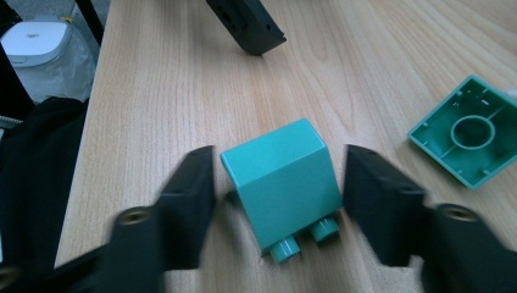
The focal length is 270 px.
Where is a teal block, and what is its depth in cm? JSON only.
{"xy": [277, 165], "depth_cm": 8.0}
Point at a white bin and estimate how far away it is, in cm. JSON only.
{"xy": [37, 42], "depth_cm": 74.4}
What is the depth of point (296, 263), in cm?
9.5
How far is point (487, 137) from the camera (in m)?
0.10
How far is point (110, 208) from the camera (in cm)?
10.5
